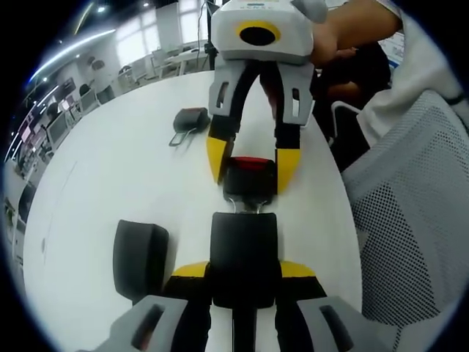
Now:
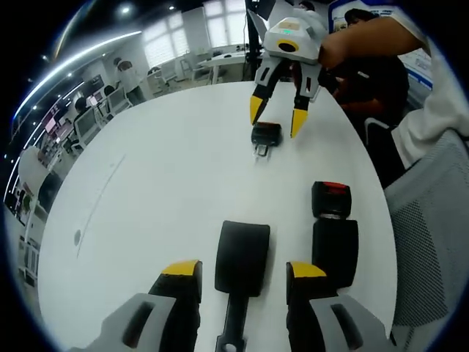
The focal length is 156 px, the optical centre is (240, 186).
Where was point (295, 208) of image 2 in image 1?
[200, 202]
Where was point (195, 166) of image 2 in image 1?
[119, 163]
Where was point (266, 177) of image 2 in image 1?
[176, 168]
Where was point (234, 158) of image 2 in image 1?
[151, 152]
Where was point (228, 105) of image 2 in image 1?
[167, 98]
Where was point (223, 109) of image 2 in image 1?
[161, 102]
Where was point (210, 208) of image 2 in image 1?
[121, 206]
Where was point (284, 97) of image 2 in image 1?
hidden
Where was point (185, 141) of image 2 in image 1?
[118, 139]
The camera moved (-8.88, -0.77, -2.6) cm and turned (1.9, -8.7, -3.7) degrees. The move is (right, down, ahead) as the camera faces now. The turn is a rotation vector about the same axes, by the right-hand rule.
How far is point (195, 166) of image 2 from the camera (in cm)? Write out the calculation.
In image 1: (119, 163)
Lens distortion: too large to triangulate
Estimated depth ~ 25.0 cm
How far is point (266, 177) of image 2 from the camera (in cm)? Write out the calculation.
In image 1: (176, 168)
Lens distortion: too large to triangulate
Estimated depth ~ 22.1 cm
